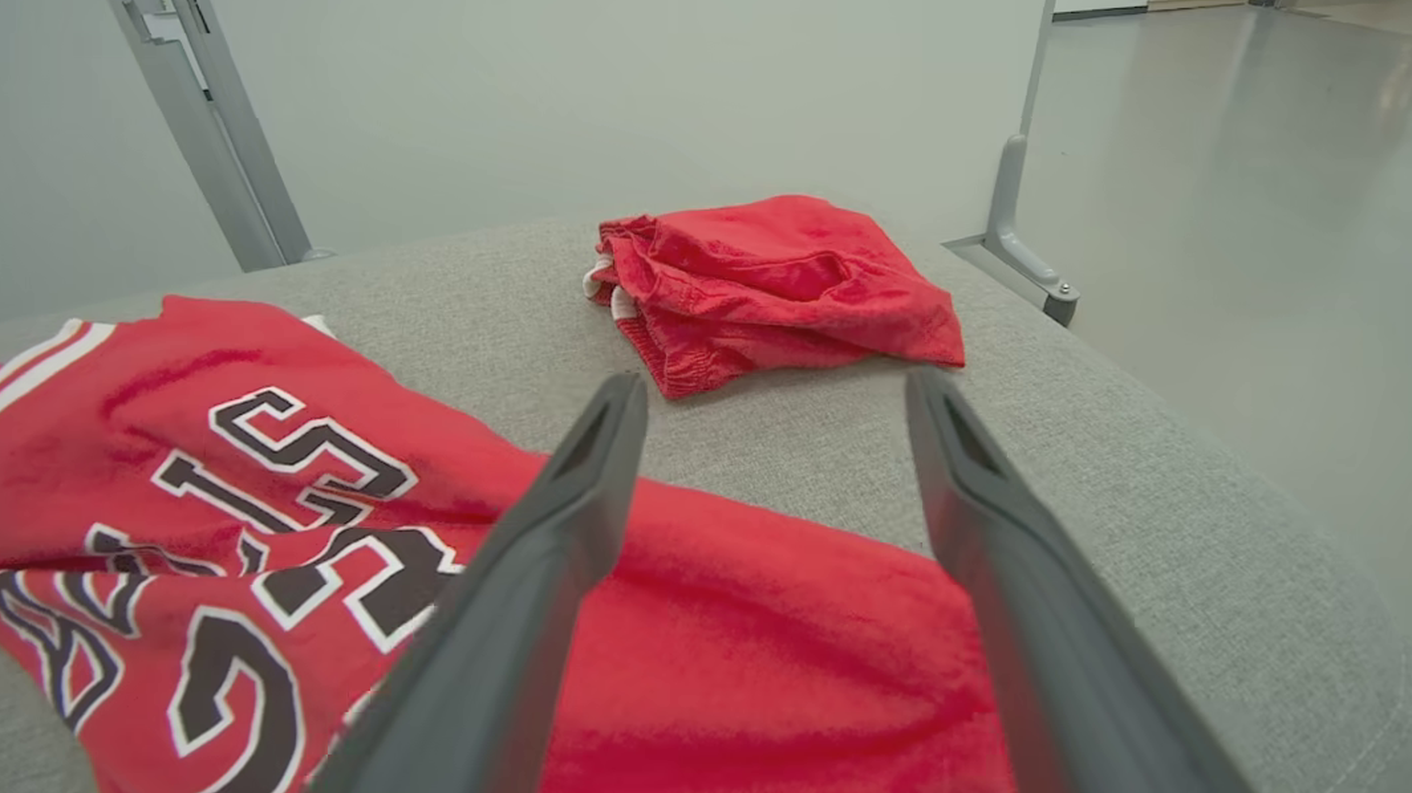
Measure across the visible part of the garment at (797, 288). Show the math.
True size: about 15.2 cm
Edge pixels: (612, 310), (921, 275)
Apparent size = sqrt((921 - 612)^2 + (310 - 275)^2) = 311 px
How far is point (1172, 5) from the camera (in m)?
3.397
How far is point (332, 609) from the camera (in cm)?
16.7
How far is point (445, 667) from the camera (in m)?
0.061
